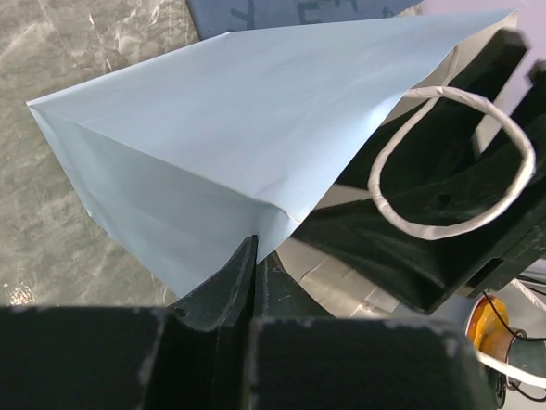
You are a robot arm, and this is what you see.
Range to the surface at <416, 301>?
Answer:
17.0 cm.
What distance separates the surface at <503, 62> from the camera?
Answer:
15.6 cm.
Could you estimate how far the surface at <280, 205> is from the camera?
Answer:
12.1 cm.
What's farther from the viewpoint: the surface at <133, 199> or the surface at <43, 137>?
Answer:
The surface at <43, 137>.
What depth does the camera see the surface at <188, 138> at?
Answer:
17.7 cm.
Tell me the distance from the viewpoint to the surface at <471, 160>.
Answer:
18.5 cm.
